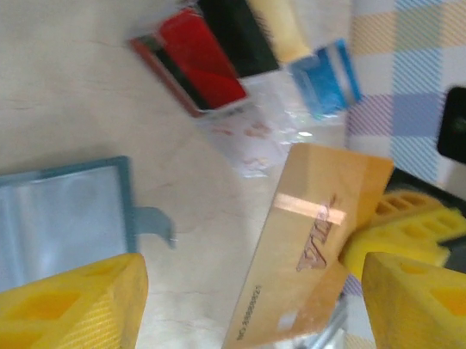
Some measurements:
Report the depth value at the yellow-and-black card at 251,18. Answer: 25.6 cm
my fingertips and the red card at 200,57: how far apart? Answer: 19.8 cm
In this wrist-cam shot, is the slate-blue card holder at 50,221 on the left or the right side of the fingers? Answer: Left
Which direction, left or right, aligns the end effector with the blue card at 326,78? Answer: Right
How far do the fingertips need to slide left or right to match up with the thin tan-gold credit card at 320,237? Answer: Right: 2.6 cm
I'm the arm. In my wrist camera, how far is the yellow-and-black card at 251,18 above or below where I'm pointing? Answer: Up: 4.6 cm
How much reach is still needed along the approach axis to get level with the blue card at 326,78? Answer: 25.6 cm
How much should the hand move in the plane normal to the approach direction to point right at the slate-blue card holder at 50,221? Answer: Left: 12.0 cm and down: 5.7 cm
